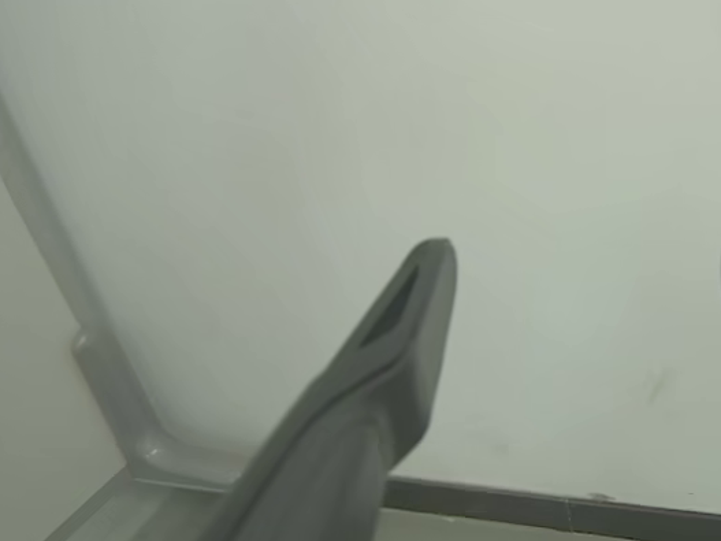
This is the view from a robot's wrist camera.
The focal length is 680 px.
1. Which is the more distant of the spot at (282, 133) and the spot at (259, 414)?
spot at (259, 414)
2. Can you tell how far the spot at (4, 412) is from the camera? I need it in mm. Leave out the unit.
765
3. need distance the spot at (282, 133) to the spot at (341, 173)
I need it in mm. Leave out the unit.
59
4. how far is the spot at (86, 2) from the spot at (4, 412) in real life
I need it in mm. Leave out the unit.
400
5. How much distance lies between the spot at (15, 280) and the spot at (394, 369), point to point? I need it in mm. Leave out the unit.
754
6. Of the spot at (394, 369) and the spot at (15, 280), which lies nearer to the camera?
spot at (394, 369)
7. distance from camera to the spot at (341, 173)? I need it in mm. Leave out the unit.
590
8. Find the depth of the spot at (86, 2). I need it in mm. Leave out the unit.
628
